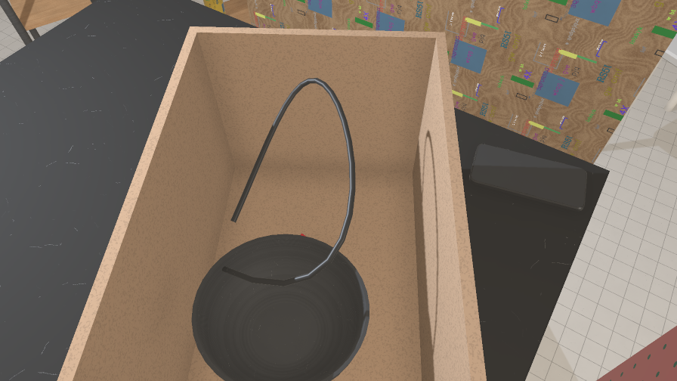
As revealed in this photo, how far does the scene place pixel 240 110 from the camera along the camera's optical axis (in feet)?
1.933

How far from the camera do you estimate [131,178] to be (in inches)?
26.44

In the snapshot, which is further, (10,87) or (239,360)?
(10,87)

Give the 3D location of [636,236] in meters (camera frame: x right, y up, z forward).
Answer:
(0.959, -0.147, 1.593)

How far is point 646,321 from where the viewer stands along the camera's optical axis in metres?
1.426

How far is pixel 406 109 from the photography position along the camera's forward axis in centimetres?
57.4

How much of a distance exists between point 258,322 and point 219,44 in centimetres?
28.4

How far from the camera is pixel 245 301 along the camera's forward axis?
48.1cm

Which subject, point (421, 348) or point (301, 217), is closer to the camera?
point (421, 348)

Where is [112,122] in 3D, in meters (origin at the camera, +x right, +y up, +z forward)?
(-0.334, 0.100, 0.733)

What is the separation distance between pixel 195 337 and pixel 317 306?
0.410 ft

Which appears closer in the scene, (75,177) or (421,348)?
(421,348)

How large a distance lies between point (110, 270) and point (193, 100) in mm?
214

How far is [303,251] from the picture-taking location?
0.487 m

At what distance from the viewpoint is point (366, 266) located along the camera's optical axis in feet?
1.921

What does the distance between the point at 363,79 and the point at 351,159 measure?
0.144m

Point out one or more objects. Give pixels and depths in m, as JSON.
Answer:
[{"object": "bowl", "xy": [280, 316], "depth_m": 0.479}]

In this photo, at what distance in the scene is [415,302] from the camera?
1.832 feet
